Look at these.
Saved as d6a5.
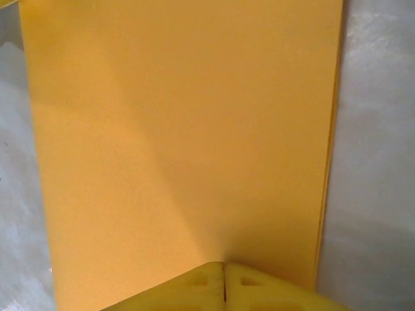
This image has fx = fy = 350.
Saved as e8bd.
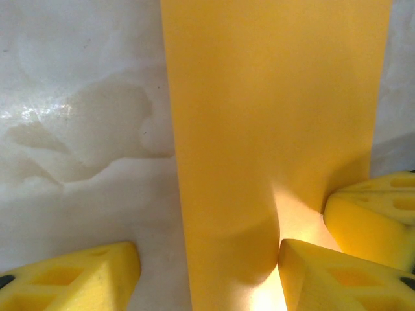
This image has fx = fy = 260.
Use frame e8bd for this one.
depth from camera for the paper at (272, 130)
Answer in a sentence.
The image puts the paper at (272, 130) at a depth of 92 mm.
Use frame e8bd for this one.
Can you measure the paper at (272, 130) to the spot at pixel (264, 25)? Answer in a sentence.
The distance from the paper at (272, 130) to the spot at pixel (264, 25) is 34 mm.
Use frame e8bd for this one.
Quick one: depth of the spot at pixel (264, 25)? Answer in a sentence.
The spot at pixel (264, 25) appears at a camera distance of 81 mm.
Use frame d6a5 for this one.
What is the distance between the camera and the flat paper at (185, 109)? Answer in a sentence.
Looking through the camera, the flat paper at (185, 109) is about 85 mm away.
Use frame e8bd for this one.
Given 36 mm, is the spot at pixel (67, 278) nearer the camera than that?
No
